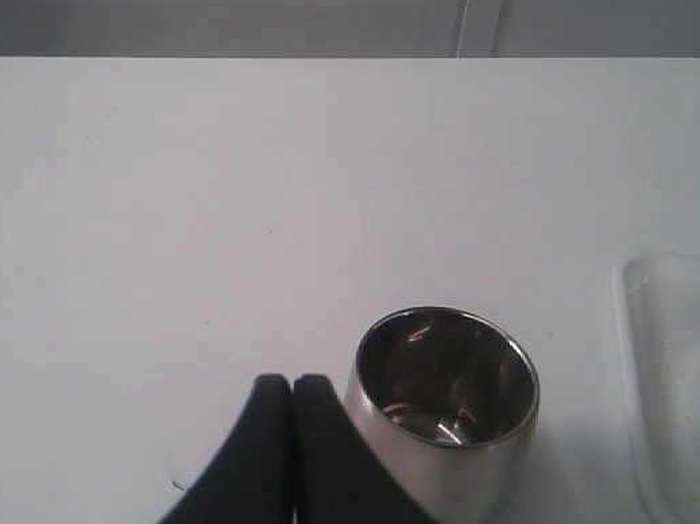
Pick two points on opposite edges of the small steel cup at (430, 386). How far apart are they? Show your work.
True size ≈ 7.8 cm
Endpoints: (371, 328), (520, 476)
Size in pixels = sqrt((520 - 371)^2 + (476 - 328)^2) = 210 px
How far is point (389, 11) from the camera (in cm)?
99.7
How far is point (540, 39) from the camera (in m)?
1.041
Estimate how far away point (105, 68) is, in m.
0.642
